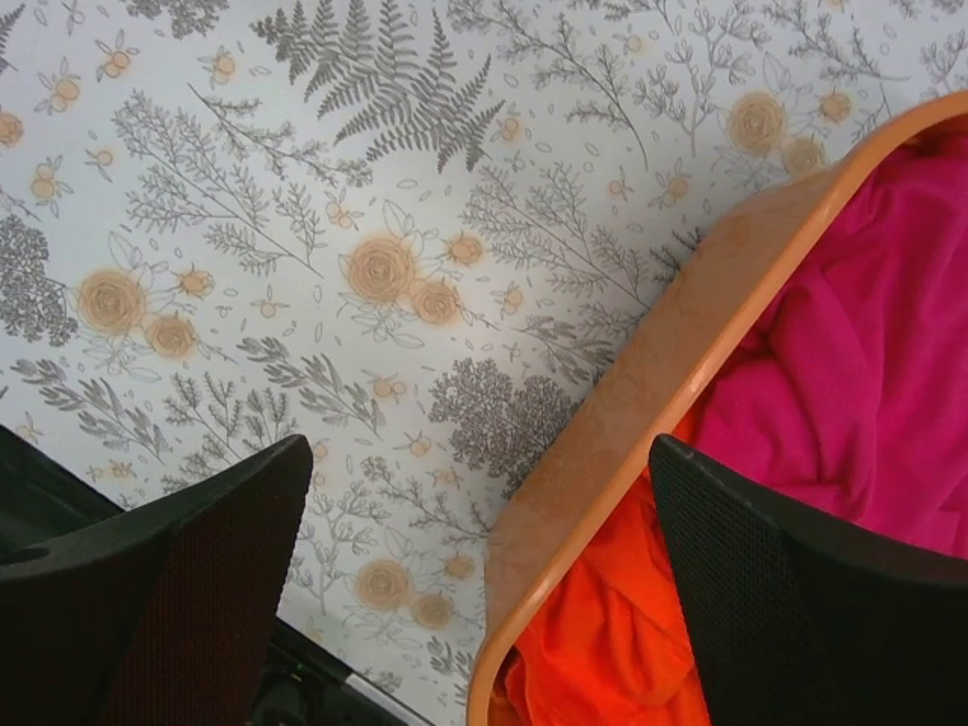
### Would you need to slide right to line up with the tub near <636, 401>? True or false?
True.

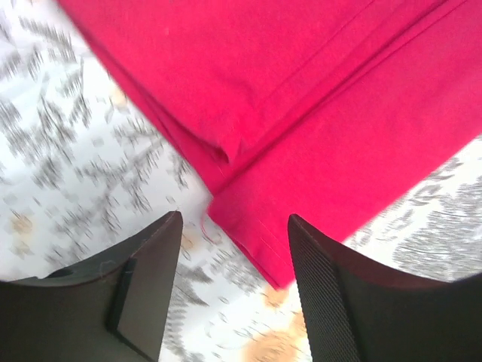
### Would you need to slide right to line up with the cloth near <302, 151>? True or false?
True.

